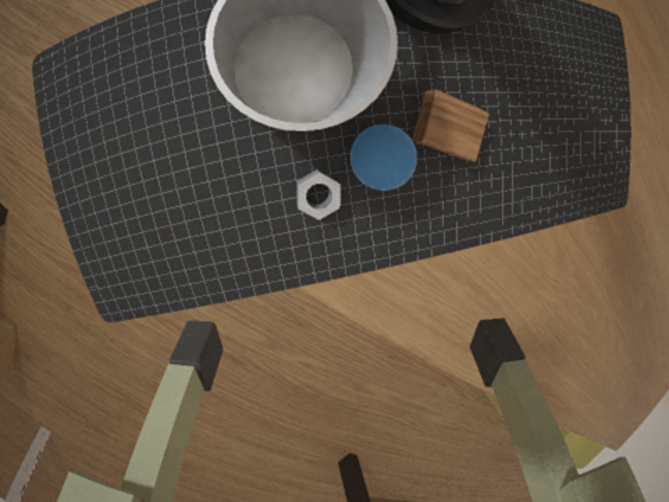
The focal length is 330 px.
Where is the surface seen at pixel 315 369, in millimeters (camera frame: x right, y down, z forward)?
(-77, 466, 1251)

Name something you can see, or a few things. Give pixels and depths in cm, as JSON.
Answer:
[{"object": "ball", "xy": [383, 157], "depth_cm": 17.2}, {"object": "block", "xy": [449, 125], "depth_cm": 19.2}, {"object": "nut", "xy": [317, 207], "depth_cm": 20.6}, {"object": "mug", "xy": [301, 49], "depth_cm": 17.4}]

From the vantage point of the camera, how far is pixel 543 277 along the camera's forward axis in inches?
10.90

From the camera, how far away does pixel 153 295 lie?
0.713ft

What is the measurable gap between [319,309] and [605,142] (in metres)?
1.020

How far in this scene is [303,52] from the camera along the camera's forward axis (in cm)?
17.5

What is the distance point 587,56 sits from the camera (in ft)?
0.666

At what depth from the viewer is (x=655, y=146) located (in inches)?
9.96

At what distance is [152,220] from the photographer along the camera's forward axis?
0.652ft

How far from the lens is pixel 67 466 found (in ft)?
4.285

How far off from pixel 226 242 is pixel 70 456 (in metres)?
2.241

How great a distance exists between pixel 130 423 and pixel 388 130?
1705 millimetres

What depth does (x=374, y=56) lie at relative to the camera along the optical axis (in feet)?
0.456

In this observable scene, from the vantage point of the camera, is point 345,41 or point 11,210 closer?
point 345,41

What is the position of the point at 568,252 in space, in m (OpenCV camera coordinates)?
(0.232, 0.002, 0.273)

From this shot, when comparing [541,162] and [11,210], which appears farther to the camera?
[11,210]

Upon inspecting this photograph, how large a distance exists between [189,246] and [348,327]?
104.4cm

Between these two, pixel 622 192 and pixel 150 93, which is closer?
pixel 150 93
